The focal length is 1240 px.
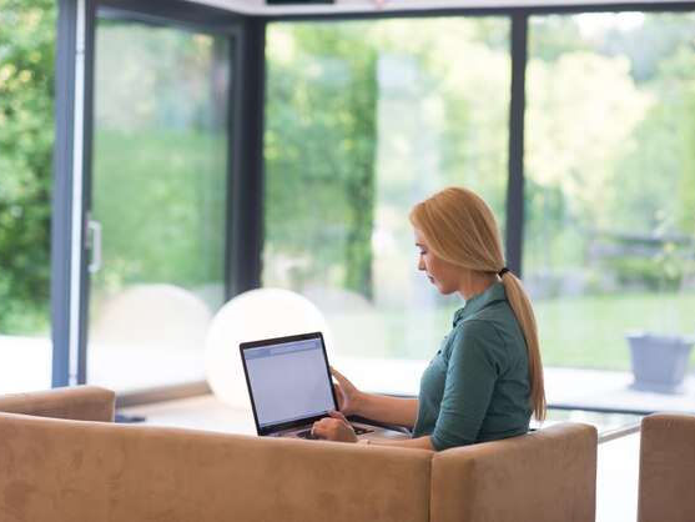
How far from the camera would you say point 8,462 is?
2861 mm

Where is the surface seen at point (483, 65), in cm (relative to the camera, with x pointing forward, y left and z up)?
(744, -82, 117)

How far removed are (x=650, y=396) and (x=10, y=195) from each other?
709 cm

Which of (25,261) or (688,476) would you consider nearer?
(688,476)

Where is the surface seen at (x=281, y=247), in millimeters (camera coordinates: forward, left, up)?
(7901, 421, 83)

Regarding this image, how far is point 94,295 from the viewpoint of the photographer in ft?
21.8

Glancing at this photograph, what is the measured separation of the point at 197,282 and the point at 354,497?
502cm

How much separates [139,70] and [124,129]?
0.35 meters

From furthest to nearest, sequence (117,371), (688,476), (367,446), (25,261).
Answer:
1. (25,261)
2. (117,371)
3. (688,476)
4. (367,446)

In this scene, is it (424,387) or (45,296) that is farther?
(45,296)

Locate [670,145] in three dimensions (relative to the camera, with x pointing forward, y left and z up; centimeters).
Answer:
(718, -187, 67)

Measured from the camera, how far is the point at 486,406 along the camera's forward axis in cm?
278

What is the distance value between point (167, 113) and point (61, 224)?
105 centimetres

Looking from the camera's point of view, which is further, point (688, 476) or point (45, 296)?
point (45, 296)

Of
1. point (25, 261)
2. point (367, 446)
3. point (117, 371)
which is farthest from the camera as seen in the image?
point (25, 261)

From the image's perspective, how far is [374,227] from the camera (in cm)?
776

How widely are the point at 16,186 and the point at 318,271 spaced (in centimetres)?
515

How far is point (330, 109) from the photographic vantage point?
7.75 meters

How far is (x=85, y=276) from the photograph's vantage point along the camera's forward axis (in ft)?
21.4

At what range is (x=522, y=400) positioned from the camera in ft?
9.53

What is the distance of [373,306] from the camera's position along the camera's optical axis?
7.75 meters

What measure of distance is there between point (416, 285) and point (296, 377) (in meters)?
4.56

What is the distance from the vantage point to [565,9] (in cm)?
718
